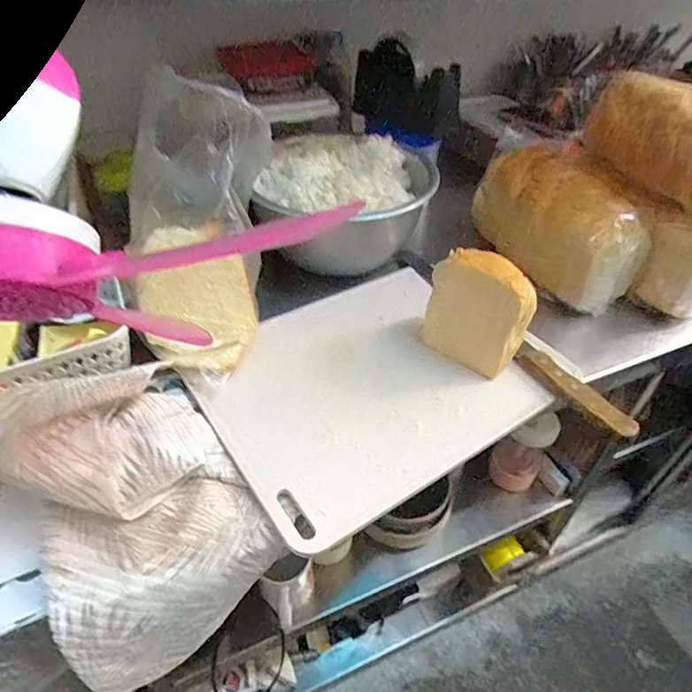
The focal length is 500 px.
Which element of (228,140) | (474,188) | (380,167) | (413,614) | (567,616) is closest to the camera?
(228,140)

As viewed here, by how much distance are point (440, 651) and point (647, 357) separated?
845 millimetres

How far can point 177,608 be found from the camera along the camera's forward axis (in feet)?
1.25

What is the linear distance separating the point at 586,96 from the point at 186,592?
0.71 m

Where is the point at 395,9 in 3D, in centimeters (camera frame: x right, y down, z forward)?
(5.9, -39.8, 59.2)

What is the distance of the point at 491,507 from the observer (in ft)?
2.83

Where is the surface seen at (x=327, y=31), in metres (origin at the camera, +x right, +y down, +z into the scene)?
(-0.026, -0.445, 0.708)

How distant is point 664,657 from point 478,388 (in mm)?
1051

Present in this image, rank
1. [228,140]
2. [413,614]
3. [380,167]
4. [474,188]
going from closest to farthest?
[228,140] → [380,167] → [474,188] → [413,614]

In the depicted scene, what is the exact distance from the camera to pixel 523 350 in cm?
53.4

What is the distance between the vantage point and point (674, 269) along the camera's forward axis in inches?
22.58

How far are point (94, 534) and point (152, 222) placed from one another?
282mm

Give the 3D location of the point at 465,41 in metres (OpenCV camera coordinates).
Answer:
(0.147, -0.373, 0.613)

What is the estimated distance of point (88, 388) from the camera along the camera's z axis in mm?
406

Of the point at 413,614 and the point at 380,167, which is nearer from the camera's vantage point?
the point at 380,167

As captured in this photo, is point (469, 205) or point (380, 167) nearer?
point (380, 167)

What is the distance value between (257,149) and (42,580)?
0.41 m

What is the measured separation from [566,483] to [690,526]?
2.499 ft

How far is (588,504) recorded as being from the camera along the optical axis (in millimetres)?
1165

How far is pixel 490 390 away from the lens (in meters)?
0.51

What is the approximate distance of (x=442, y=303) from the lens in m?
0.51

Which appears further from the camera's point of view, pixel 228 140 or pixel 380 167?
pixel 380 167

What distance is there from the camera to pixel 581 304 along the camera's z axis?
603 millimetres
